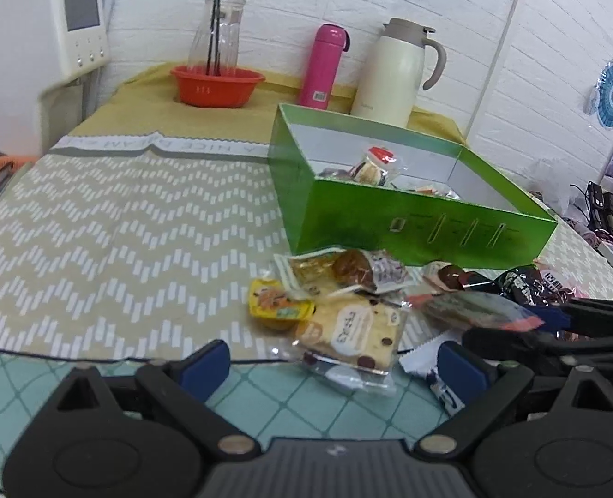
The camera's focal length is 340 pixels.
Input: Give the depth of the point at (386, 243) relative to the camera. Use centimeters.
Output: About 26.6 cm
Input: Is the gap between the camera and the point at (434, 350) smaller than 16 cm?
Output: No
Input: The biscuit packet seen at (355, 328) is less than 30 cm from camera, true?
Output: Yes
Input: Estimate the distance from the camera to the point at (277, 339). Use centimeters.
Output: About 19.7 cm
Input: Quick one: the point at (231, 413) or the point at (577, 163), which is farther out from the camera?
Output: The point at (577, 163)
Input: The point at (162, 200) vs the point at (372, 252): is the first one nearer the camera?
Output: No
